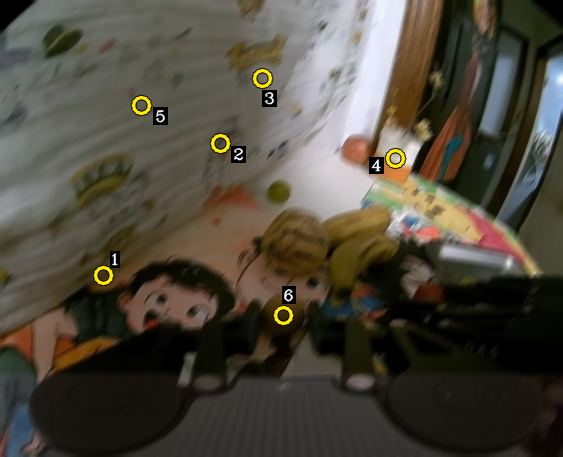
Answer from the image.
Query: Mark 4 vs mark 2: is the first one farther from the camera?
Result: Yes.
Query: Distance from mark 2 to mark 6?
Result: Best guess: 131 mm.
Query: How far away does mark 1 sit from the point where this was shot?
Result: I'd estimate 154 mm.
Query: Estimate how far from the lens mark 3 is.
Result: That's 181 mm.
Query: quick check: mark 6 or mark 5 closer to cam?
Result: mark 5
